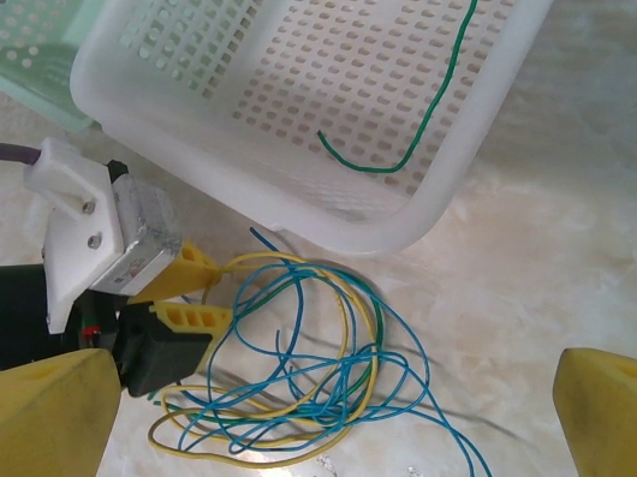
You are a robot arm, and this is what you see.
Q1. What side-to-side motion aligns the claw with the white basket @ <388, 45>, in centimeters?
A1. 3.7cm right

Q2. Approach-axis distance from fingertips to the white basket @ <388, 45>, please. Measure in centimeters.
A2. around 26.4cm

